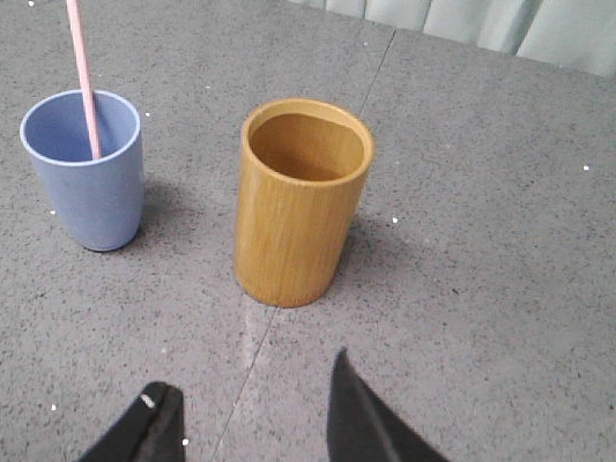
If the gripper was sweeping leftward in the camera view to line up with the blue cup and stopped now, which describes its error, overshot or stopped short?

Stopped short.

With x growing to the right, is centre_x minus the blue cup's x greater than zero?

Yes.

